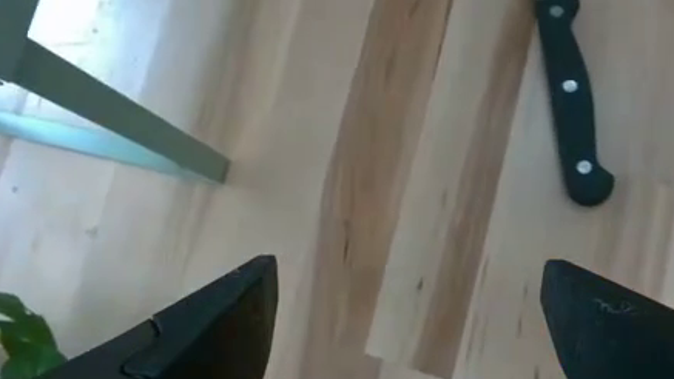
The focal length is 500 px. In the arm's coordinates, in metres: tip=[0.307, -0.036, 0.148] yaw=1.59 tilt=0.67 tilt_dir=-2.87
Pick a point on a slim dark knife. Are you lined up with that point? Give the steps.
Slim dark knife: at (569, 91)
Going straight down, the gripper lands at: (444, 322)
Offset right in the picture ≈ 0.065 m
Offset up in the picture ≈ 0.103 m
Picture right, in the arm's axes = (cos(yaw), sin(yaw)) = (cos(1.59), sin(1.59)) = (-0.019, 1.000)
Picture up, in the arm's axes = (-sin(yaw), cos(yaw)) = (-1.000, -0.019)
Move = offset right · picture right + offset up · picture up = 0.065 · (-0.019, 1.000) + 0.103 · (-1.000, -0.019) = (-0.104, 0.063) m
New position = tip + move = (0.307, -0.036) + (-0.104, 0.063) = (0.203, 0.027) m
Distance to move = √((-0.104)² + 0.063²) = 0.122 m
Lined up (within 0.02 m)? 0.122 ≥ 0.02, so no
